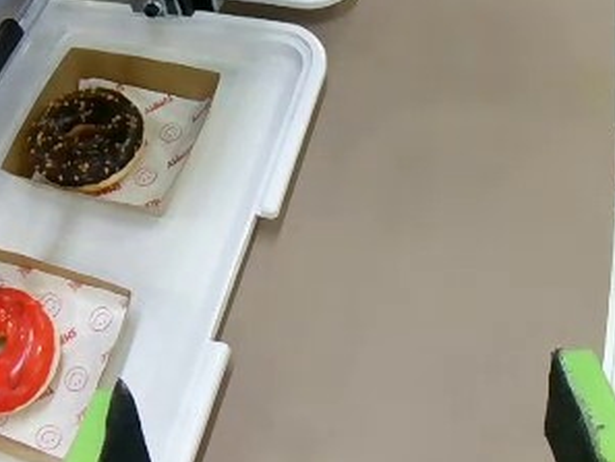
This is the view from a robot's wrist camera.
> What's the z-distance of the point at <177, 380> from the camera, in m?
0.481 m, roughly.
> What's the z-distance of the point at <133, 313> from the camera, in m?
0.509 m, roughly.
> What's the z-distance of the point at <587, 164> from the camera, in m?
0.558 m, roughly.
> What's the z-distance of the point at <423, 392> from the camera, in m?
0.485 m, roughly.
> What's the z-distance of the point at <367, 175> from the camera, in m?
0.565 m, roughly.
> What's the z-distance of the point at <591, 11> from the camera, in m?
0.632 m, roughly.
